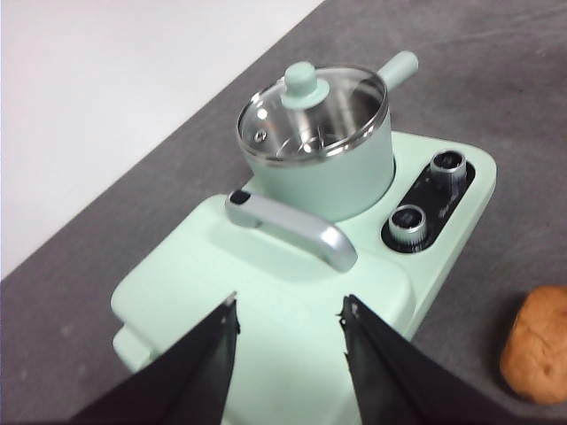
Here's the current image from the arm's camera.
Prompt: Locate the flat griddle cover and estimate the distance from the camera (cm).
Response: (267, 302), 33.6 centimetres

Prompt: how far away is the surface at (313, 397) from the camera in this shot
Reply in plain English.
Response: About 27.3 centimetres from the camera.

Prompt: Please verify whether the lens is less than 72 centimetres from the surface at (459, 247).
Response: yes

